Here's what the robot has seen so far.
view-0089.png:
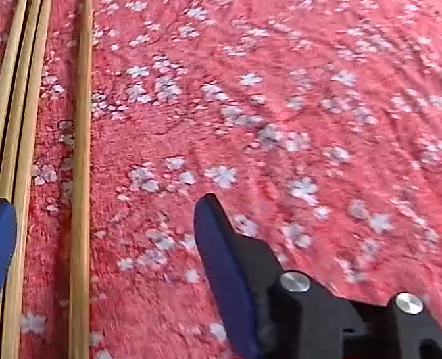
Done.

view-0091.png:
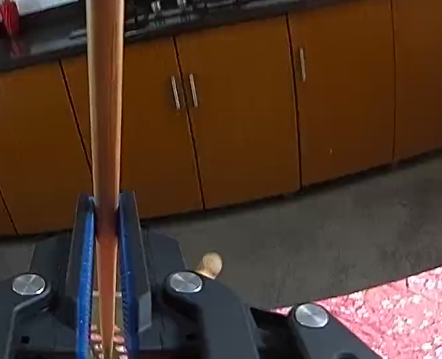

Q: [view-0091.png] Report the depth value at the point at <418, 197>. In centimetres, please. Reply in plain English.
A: Roughly 149.7 cm from the viewpoint.
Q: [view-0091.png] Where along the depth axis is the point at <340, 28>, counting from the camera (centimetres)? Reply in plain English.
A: Depth: 128.7 cm.
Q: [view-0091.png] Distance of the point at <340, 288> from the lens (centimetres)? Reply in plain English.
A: The point at <340, 288> sits about 121.7 cm away.
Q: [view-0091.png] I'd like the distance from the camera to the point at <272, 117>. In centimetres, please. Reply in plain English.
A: Roughly 141.5 cm.
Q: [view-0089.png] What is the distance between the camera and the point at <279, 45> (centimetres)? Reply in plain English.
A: Maybe 22.9 cm.
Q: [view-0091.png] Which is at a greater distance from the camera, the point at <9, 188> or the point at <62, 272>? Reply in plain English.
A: Probably the point at <9, 188>.
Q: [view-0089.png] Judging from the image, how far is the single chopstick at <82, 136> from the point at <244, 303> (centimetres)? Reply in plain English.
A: The distance is about 11.9 cm.
